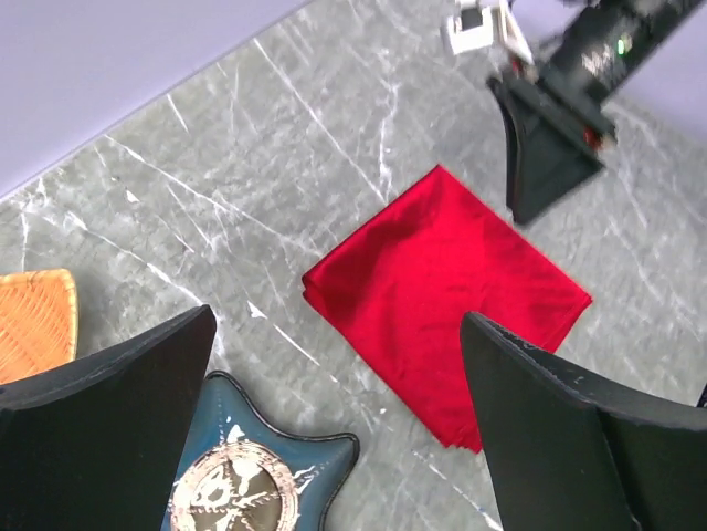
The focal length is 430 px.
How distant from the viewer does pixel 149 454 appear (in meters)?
0.103

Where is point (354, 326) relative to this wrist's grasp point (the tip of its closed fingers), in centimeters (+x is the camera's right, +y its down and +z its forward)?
(0.8, 4.3, 29.8)

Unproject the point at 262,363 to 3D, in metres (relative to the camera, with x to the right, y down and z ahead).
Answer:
(-0.088, 0.094, 0.427)

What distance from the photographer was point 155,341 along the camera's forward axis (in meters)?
0.108

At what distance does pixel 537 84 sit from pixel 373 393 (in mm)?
303

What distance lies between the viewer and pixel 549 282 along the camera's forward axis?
19.28 inches

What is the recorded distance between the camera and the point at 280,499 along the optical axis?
1.222 feet

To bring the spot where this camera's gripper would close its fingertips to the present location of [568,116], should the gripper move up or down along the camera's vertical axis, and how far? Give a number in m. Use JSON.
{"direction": "up", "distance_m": 0.129}

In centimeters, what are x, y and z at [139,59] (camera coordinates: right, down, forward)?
(-24.4, -24.0, 49.2)

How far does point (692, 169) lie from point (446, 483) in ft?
1.797

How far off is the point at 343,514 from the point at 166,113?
0.492 metres

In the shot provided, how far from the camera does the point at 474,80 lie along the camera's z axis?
24.26 inches

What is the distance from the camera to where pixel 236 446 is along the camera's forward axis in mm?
381

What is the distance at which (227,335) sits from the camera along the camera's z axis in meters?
0.434

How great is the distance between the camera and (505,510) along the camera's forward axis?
104 mm

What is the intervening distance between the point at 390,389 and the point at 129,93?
0.455 meters

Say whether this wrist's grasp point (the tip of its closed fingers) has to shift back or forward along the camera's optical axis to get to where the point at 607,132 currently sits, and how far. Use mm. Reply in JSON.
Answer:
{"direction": "forward", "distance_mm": 163}

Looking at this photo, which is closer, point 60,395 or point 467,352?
point 60,395

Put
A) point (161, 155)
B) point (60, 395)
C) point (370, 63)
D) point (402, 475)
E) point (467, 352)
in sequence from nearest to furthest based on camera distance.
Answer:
point (60, 395), point (467, 352), point (402, 475), point (161, 155), point (370, 63)

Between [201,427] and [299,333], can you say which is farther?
[299,333]

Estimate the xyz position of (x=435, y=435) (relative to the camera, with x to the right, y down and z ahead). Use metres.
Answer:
(0.081, 0.161, 0.415)

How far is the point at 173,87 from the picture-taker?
55.0 cm

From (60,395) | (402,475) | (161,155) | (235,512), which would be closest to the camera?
(60,395)

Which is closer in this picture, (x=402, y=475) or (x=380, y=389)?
(x=402, y=475)

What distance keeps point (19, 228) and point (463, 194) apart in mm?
497

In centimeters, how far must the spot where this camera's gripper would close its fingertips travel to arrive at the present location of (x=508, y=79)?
25.2

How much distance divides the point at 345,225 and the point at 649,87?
532mm
